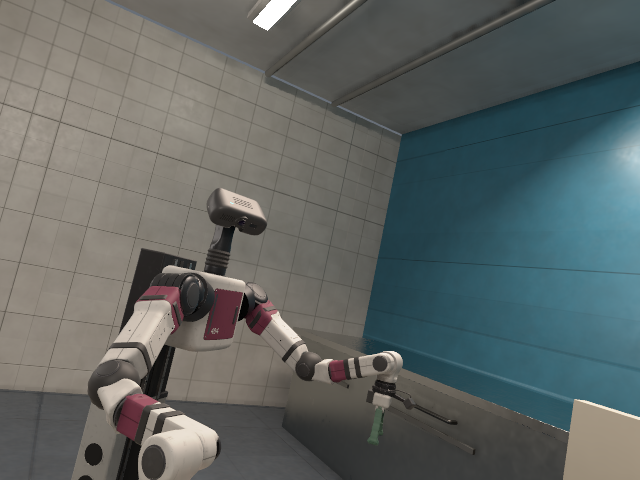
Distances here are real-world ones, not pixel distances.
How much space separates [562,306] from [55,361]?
4035 millimetres

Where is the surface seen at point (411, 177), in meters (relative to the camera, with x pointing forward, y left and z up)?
(5.147, -1.047, 0.715)

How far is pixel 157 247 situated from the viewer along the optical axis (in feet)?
13.602

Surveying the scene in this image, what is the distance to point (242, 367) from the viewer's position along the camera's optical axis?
455.5cm

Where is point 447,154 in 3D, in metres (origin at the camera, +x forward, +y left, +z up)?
(4.725, -1.339, 0.898)

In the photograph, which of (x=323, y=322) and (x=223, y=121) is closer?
(x=223, y=121)

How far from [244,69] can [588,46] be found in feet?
9.905

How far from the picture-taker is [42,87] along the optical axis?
3696mm

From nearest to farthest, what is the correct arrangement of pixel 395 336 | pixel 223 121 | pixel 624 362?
pixel 624 362, pixel 223 121, pixel 395 336

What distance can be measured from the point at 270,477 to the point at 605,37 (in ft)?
12.240

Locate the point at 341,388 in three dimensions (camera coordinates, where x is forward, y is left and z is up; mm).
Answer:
(3477, -166, -1147)

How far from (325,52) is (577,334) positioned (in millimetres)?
3041

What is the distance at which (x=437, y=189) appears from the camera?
4.728 m

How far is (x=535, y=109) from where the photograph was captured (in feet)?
12.817

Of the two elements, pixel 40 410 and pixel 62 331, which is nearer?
pixel 40 410

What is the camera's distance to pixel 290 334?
139.6cm

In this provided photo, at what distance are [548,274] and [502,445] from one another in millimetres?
1651

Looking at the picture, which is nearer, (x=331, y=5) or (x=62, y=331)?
(x=331, y=5)

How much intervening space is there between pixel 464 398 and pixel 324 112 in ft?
11.603

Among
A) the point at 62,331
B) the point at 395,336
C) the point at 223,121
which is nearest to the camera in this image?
the point at 62,331

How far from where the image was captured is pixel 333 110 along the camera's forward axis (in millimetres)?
5081

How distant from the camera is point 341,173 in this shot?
202.20 inches

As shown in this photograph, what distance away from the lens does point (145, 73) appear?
13.420 feet
